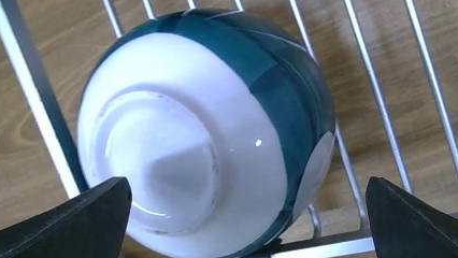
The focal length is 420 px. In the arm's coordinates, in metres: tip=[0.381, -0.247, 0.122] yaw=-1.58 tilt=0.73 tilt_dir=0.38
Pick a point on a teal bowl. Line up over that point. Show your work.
Teal bowl: pixel (209, 108)
Going straight down, the gripper lands at: (248, 185)
Error right in the picture ≈ -0.013 m
Error up in the picture ≈ 0.029 m
Picture right, in the arm's axes = (cos(yaw), sin(yaw)) = (cos(-1.58), sin(-1.58)) = (-0.009, -1.000)
Picture up, in the arm's axes = (-sin(yaw), cos(yaw)) = (1.000, -0.009)
Move = error right · picture right + error up · picture up = -0.013 · (-0.009, -1.000) + 0.029 · (1.000, -0.009) = (0.029, 0.013) m
Goal = tip + move = (0.381, -0.247) + (0.029, 0.013) = (0.410, -0.234) m
Length of the move = √(0.029² + 0.013²) = 0.032 m
Already lined up (within 0.02 m)? 0.032 ≥ 0.02, so no
